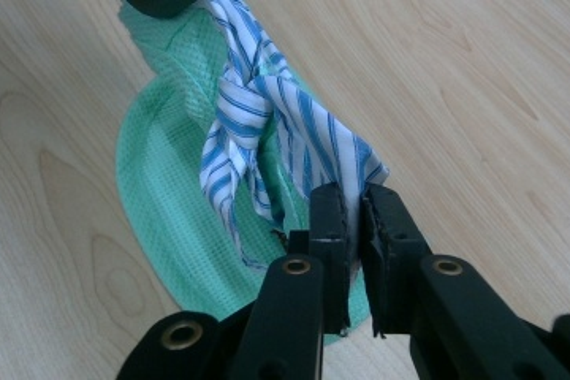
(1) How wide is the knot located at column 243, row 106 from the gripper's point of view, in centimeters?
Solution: I'd say 1.5 cm.
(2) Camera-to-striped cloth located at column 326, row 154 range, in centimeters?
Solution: I'd estimate 8.7 cm.
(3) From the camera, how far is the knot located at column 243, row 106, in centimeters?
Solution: Approximately 9.7 cm.
